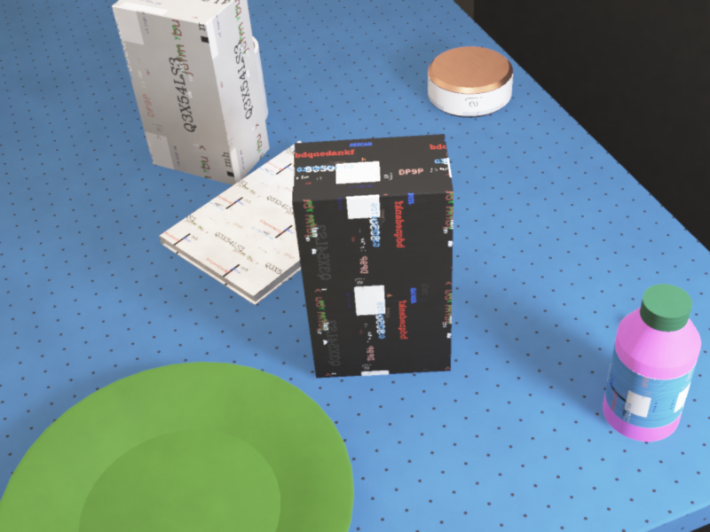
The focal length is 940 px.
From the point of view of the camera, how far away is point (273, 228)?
0.813 metres

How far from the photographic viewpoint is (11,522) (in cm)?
60.7

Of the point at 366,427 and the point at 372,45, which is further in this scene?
the point at 372,45

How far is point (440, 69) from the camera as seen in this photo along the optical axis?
0.937 metres

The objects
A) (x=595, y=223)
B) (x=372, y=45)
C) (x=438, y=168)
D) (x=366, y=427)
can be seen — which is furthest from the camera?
(x=372, y=45)

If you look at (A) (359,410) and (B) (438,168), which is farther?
(A) (359,410)

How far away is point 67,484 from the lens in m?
0.636

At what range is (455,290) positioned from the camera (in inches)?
29.94

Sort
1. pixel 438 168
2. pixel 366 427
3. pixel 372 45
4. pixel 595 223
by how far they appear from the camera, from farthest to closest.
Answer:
pixel 372 45, pixel 595 223, pixel 366 427, pixel 438 168

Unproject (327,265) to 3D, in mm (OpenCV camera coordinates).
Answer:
(-18, 0, 622)

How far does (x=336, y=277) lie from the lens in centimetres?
63.0

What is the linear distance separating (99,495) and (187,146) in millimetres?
355

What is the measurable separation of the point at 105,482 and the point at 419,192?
11.51 inches

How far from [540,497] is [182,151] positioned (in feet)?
1.522

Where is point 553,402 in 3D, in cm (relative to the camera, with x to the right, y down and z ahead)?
(14.2, 9.8, 67.2)

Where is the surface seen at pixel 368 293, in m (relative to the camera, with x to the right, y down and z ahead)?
(0.009, 0.018, 0.640)

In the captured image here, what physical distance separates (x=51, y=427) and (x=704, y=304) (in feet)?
1.634

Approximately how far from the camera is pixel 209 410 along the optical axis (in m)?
0.675

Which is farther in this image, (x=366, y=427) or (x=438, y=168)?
(x=366, y=427)

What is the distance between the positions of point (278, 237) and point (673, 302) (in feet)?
1.138

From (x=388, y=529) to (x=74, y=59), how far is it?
2.288 ft

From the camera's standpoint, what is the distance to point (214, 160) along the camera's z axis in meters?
0.865

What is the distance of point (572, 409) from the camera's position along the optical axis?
0.667 metres
